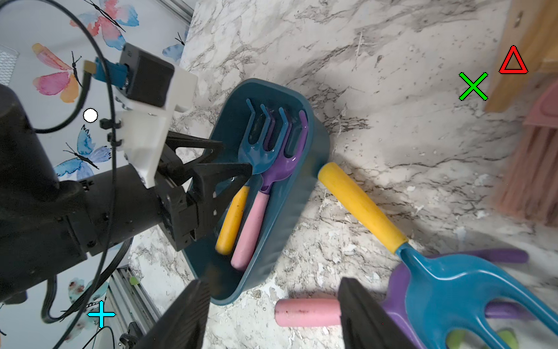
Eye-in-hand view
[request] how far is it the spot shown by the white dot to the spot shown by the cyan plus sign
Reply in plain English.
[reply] I get 0.518 meters.
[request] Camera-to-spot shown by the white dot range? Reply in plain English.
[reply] Close to 0.542 meters.
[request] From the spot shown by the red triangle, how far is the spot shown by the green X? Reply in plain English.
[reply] Around 0.079 meters.
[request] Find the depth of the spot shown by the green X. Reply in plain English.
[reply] Estimated at 0.200 meters.
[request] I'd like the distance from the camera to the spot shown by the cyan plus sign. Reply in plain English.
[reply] Maybe 0.621 meters.
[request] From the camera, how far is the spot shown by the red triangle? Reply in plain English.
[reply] Depth: 0.130 meters.
